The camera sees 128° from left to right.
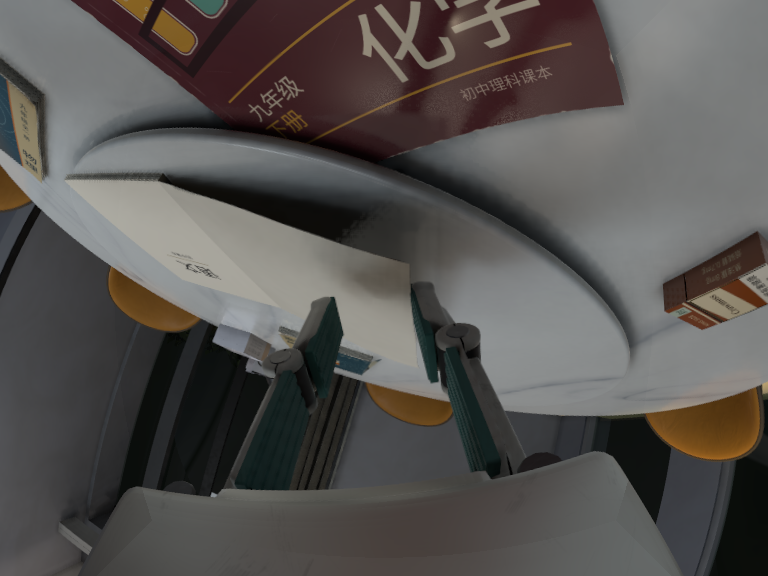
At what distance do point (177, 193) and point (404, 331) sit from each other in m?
0.194

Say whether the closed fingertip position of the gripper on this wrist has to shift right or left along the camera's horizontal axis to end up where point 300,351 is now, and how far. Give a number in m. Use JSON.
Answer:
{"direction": "left", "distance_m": 0.030}

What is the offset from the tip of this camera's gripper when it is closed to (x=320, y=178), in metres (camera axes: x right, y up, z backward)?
(-0.029, 0.077, -0.002)

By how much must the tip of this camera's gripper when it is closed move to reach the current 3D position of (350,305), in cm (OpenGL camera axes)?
(-2.0, 0.6, -7.9)

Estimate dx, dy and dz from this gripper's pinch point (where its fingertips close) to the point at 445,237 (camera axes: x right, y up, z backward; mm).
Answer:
(40, 48, -22)

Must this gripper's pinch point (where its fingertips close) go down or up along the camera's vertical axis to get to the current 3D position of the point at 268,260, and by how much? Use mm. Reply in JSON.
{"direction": "up", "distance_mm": 39}

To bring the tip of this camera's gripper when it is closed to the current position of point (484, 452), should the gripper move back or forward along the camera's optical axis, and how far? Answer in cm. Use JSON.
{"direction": "back", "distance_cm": 10.0}

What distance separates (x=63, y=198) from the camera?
387 millimetres

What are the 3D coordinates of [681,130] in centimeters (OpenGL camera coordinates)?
(12.5, 6.6, -9.5)

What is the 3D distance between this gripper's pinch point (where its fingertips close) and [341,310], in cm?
11.3

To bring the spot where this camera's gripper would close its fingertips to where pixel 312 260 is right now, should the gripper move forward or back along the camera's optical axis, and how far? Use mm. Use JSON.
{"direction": "forward", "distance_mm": 27}

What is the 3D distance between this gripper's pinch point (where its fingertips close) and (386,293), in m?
0.026

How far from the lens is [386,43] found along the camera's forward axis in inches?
4.20

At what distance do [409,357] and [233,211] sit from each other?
215mm

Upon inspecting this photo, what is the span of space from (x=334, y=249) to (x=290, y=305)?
0.760 ft

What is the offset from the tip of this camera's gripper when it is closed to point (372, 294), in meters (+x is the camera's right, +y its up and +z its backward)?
(-0.002, 0.015, -0.033)

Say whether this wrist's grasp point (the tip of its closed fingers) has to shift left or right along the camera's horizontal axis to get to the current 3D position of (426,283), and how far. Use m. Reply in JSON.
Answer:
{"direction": "right", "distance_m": 0.027}

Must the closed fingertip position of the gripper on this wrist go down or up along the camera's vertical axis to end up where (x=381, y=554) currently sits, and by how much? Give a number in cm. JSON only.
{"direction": "down", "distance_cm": 1.8}

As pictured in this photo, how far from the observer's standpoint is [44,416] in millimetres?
1015

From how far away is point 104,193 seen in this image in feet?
0.814
